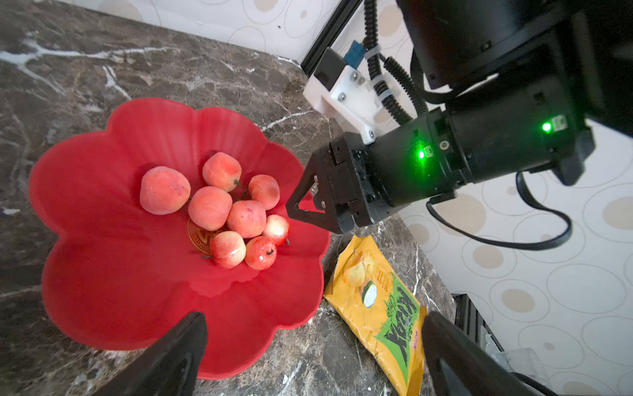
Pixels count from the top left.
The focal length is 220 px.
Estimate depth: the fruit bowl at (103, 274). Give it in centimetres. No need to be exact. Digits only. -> 16
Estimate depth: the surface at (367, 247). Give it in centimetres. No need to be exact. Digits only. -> 37
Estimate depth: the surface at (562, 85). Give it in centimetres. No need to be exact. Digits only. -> 11
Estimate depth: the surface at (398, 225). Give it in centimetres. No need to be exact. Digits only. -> 52
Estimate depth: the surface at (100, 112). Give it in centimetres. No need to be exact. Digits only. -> 23
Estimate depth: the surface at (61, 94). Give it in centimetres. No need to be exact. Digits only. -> 22
